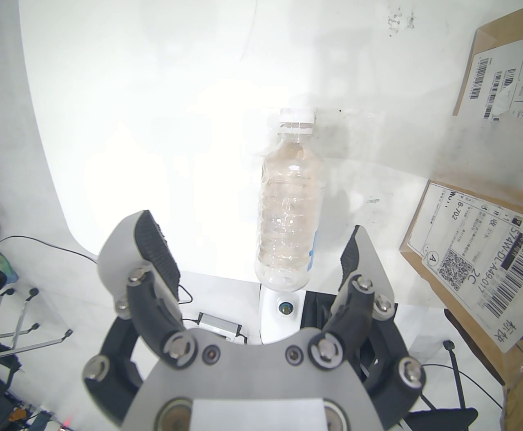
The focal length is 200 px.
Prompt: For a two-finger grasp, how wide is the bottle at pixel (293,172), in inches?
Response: about 2.3 in

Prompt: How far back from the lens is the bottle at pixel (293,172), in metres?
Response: about 0.171 m

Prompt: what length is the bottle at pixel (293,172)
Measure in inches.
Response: about 6.8 in

